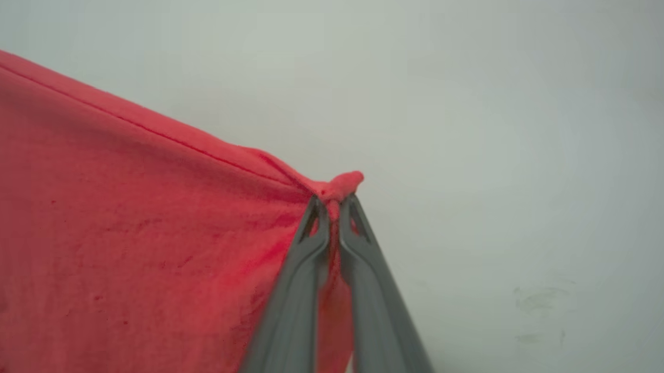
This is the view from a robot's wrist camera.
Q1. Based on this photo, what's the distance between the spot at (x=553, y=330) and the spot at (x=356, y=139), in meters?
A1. 0.482 m

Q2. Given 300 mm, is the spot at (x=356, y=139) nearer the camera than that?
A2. nope

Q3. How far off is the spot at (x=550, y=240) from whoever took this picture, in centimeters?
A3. 43.6 cm

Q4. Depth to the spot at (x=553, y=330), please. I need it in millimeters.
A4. 493 mm

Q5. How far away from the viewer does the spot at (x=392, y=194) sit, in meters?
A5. 0.473 m

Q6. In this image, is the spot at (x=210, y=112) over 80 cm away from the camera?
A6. nope

